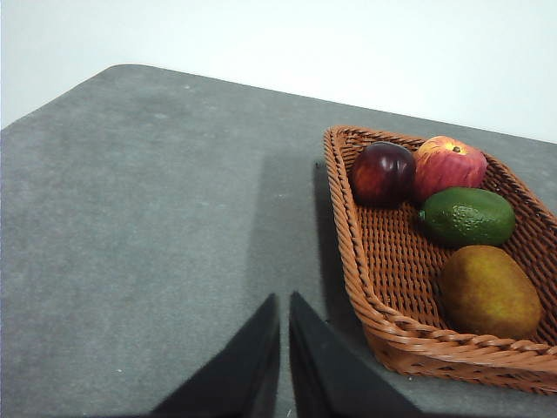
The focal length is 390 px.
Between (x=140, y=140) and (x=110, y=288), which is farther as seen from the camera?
(x=140, y=140)

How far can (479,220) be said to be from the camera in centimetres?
33.3

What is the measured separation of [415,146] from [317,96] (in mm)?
321

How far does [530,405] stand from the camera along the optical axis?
9.69 inches

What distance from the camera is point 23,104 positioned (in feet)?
2.32

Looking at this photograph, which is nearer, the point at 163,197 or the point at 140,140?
the point at 163,197

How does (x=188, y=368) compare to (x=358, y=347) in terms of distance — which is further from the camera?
(x=358, y=347)

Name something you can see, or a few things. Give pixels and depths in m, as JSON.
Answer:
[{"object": "dark purple fruit", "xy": [381, 172], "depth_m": 0.367}, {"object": "golden fruit", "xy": [490, 290], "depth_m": 0.252}, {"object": "brown wicker basket", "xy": [409, 336], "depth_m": 0.199}, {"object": "red apple", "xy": [447, 165], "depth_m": 0.372}, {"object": "green fruit", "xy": [466, 215], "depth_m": 0.335}]

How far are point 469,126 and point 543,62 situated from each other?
15.2 cm

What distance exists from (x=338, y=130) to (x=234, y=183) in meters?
0.12

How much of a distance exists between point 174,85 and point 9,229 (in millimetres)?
399

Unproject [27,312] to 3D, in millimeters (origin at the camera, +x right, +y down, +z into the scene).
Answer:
(-154, 61, 237)

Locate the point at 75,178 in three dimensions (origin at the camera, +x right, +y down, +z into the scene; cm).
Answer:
(-19.2, -2.9, 36.3)

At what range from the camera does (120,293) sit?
26.1 centimetres

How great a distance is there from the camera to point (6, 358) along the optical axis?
0.688 ft

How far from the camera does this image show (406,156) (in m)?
0.38

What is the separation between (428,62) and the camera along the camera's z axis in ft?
2.22

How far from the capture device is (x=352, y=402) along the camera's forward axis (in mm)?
69
